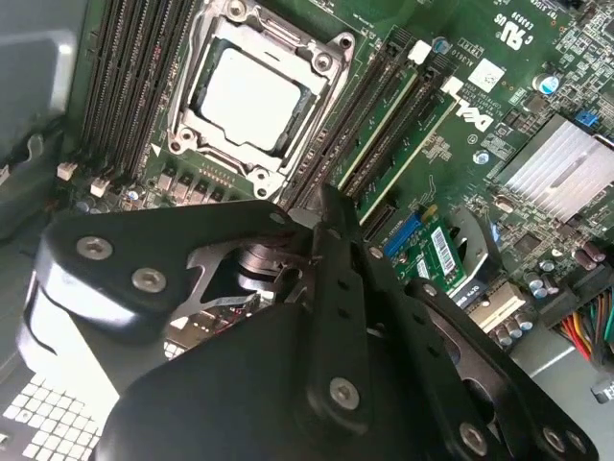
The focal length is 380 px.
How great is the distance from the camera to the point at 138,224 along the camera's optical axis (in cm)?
8.6

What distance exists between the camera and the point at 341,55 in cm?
18.0

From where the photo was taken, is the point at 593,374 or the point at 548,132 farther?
the point at 593,374

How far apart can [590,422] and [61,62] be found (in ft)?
1.121

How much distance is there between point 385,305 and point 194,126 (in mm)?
151

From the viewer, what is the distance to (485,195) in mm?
216

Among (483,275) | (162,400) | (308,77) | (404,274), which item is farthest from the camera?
(404,274)

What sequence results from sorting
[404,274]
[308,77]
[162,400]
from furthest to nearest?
[404,274] → [308,77] → [162,400]

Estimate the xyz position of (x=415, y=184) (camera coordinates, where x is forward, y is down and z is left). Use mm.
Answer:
(217, -24, -63)

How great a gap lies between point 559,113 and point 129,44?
21.9cm

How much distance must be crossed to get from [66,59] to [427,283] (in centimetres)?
20.8

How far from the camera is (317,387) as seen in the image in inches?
2.50

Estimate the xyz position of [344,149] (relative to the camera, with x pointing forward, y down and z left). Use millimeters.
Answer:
(208, -43, -21)

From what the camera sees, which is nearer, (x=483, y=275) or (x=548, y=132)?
(x=483, y=275)

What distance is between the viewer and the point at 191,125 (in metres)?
0.205

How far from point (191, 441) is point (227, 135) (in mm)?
173

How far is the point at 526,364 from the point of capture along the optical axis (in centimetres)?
25.5

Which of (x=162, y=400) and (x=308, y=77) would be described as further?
(x=308, y=77)

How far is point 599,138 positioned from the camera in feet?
0.610

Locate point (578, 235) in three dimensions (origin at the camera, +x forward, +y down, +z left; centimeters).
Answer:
(22.2, 0.5, -16.1)

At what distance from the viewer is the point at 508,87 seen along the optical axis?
0.185 meters

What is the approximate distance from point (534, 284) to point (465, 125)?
0.372ft

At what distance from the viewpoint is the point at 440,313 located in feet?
0.376
